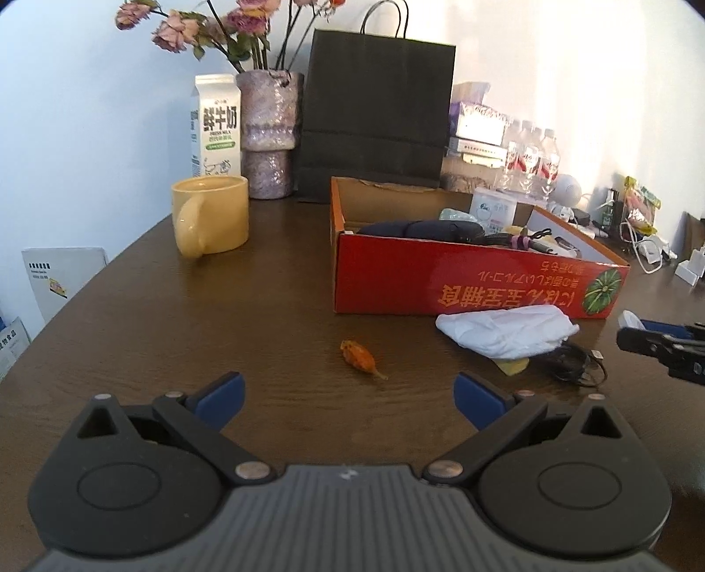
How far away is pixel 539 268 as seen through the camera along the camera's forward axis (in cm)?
26.3

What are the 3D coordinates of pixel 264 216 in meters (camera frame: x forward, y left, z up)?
(0.495, 0.135, 0.121)

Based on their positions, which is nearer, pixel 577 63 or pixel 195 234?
pixel 195 234

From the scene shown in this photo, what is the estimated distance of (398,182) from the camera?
575mm

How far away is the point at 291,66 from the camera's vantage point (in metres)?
0.524

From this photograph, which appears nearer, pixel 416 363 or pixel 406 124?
pixel 416 363

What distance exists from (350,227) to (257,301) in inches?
8.83

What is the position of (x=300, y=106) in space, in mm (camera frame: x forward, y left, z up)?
(523, 90, 340)

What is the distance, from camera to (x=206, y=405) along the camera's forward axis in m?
0.099

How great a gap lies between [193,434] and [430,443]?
0.469 feet

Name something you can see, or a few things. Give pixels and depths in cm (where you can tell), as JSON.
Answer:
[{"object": "crumpled white cloth", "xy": [507, 330], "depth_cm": 23.0}, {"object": "small orange scrap", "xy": [358, 357], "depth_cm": 21.9}, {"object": "black cable", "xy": [573, 365]}, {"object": "brown table", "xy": [273, 308], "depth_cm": 27.9}]

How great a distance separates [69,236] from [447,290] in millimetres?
1000

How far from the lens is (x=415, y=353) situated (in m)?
0.242

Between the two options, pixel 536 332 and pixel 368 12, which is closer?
pixel 536 332

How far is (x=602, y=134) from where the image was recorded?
0.616 metres

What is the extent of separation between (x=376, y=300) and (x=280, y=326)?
0.265 feet

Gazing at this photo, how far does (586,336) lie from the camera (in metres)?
0.274

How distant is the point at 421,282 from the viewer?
0.864 ft
